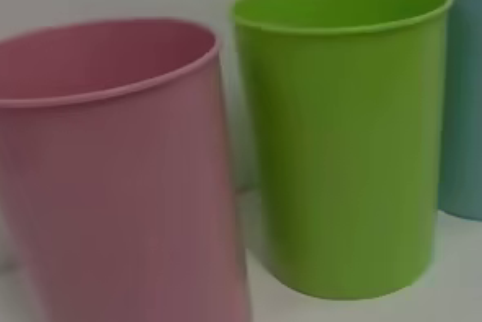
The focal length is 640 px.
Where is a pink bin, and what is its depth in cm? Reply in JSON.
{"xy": [115, 175], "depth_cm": 35.0}
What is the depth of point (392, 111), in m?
0.438
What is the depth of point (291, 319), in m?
0.510
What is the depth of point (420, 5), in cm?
49.9
